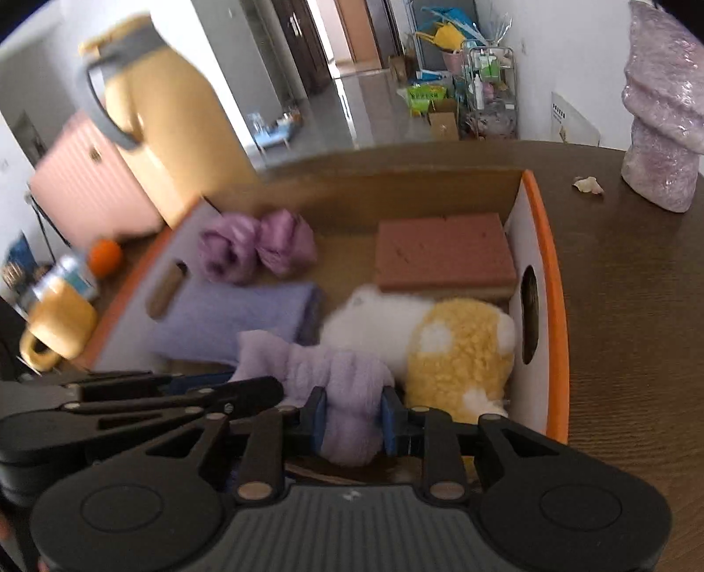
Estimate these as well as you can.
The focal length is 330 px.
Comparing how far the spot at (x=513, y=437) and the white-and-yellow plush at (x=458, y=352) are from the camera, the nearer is the spot at (x=513, y=437).
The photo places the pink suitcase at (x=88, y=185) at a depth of 34.5 centimetres.
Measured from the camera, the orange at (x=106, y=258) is 39.9 centimetres away.
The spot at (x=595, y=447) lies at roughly 14.9 centimetres from the camera.
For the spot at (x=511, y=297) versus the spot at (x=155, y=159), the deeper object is the spot at (x=155, y=159).
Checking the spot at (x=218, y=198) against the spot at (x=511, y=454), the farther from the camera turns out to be the spot at (x=218, y=198).
